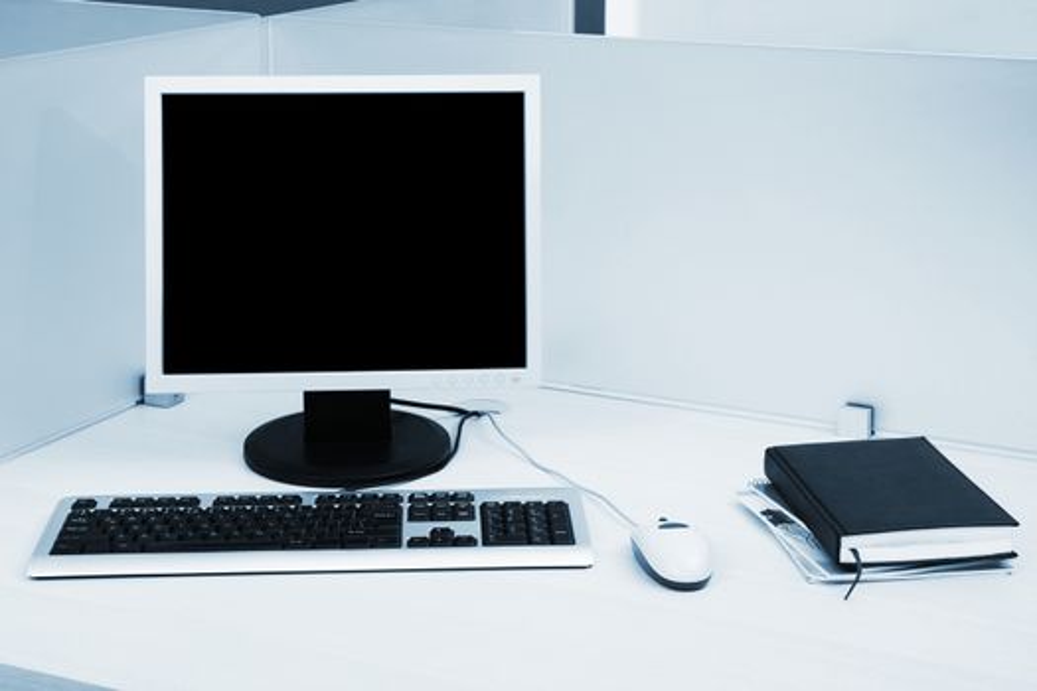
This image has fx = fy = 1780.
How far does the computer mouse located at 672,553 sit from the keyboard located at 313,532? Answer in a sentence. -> Measured point to point, the keyboard located at 313,532 and the computer mouse located at 672,553 are 0.29 meters apart.
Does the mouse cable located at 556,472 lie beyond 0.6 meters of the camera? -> Yes
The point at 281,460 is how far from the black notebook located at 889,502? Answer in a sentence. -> The estimated distance from the point at 281,460 to the black notebook located at 889,502 is 0.52 meters.
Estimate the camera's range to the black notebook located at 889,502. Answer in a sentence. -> Measured from the camera, the black notebook located at 889,502 is 1.42 meters away.
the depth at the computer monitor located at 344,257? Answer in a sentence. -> The range from the camera to the computer monitor located at 344,257 is 1.54 meters.
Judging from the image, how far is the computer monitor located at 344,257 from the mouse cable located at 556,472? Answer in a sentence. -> The direct distance between the computer monitor located at 344,257 and the mouse cable located at 556,472 works out to 0.26 meters.
